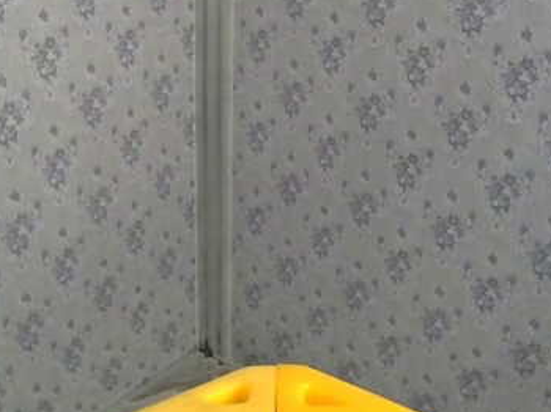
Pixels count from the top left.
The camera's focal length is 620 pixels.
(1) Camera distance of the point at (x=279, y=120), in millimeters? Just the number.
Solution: 853
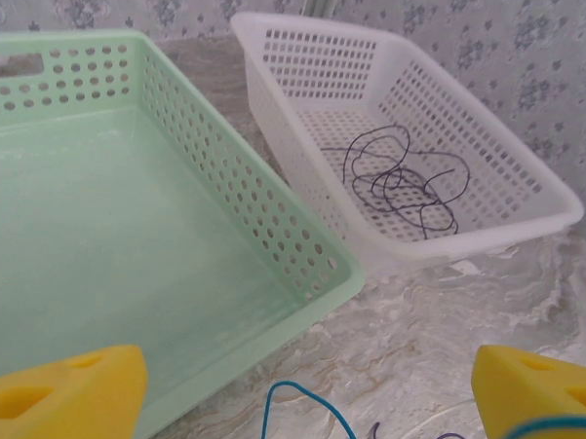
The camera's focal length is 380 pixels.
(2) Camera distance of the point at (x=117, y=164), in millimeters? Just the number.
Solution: 364
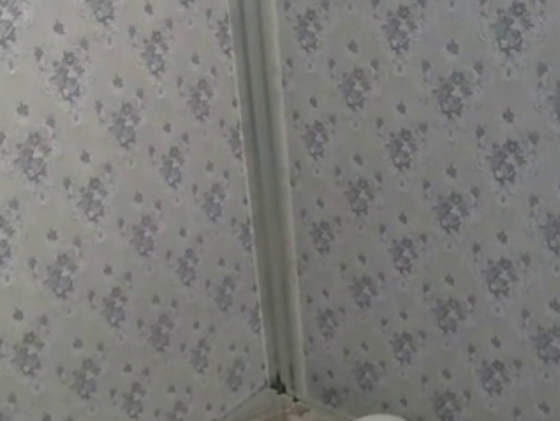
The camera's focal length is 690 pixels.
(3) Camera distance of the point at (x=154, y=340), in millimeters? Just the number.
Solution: 822
